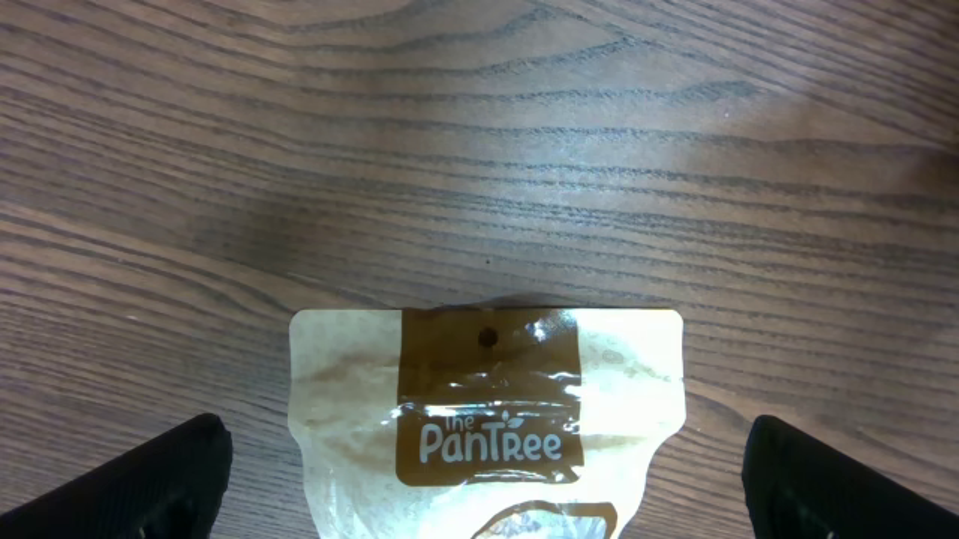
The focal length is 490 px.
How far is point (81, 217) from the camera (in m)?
0.179
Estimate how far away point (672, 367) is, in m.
0.202
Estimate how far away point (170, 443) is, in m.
0.077
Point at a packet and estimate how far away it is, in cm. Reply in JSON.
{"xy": [487, 463], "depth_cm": 18.8}
